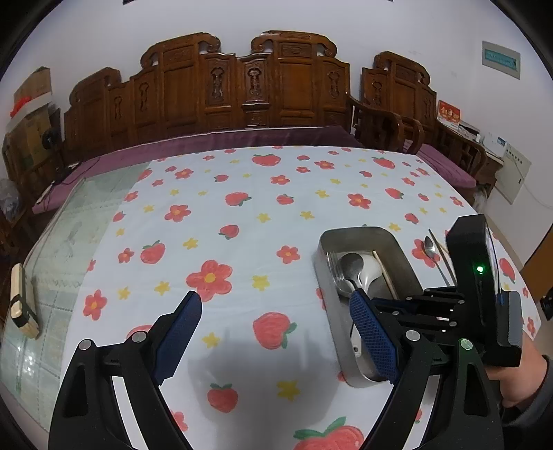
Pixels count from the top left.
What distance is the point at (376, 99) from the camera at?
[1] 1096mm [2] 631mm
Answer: 1
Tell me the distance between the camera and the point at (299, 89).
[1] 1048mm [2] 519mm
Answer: 1
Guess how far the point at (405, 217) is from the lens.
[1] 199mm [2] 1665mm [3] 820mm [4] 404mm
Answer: 4
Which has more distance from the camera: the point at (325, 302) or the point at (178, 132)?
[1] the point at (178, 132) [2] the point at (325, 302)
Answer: 1
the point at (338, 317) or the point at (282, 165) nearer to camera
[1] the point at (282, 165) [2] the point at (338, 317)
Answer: 2
